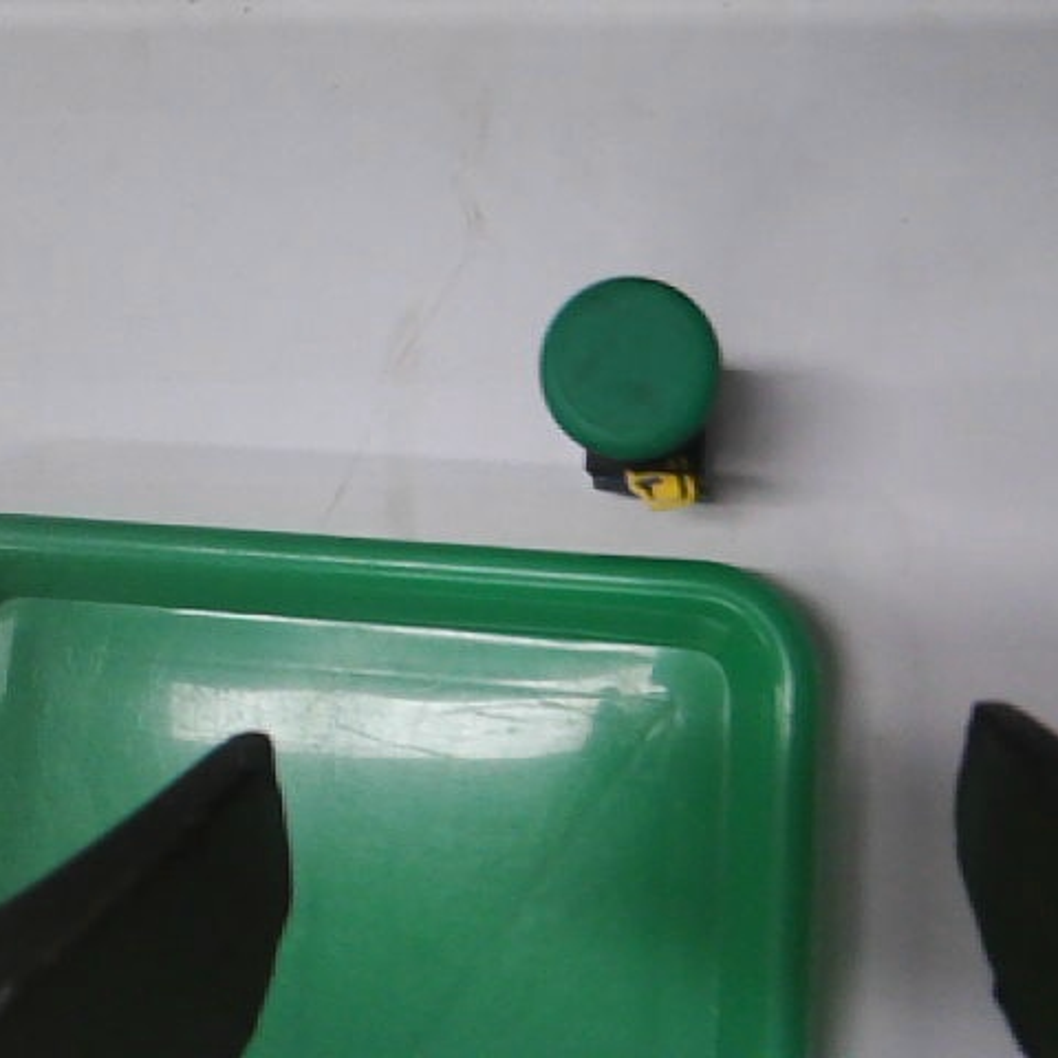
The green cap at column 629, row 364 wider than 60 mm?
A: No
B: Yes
A
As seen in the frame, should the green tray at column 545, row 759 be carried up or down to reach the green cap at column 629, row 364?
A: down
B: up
B
